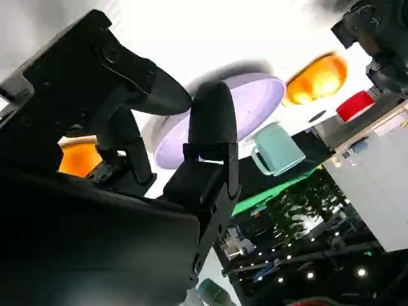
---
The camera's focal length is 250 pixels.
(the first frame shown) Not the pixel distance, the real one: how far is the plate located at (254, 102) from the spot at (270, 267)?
4.62 meters.
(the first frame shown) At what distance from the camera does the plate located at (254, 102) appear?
0.36 meters.
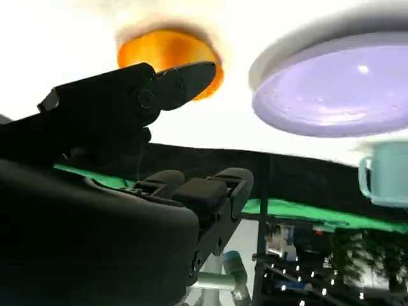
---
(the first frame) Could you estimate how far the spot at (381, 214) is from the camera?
2.39 meters.
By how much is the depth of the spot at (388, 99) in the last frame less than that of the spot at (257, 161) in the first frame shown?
0.24 meters.
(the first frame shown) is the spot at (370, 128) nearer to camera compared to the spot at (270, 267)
Yes.
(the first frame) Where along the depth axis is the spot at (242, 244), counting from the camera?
3.90 meters.
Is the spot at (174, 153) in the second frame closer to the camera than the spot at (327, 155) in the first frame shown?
Yes.
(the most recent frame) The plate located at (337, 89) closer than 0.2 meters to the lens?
No.
